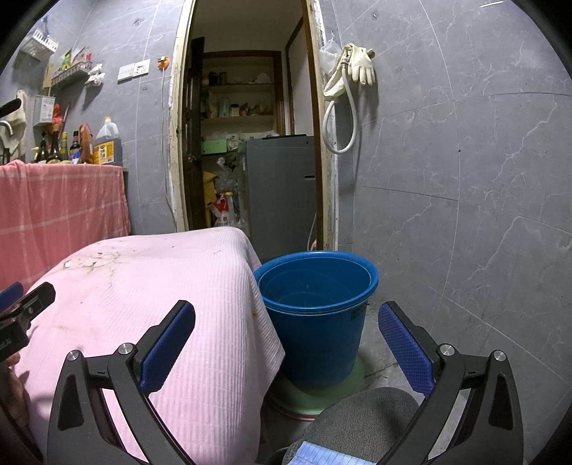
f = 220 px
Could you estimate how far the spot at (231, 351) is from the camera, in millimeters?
194
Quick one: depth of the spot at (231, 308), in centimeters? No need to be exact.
24
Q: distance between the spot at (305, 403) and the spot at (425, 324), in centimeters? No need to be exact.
49
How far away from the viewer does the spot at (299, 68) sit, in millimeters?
1511
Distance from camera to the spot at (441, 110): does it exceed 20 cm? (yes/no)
yes
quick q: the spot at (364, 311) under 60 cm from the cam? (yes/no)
yes
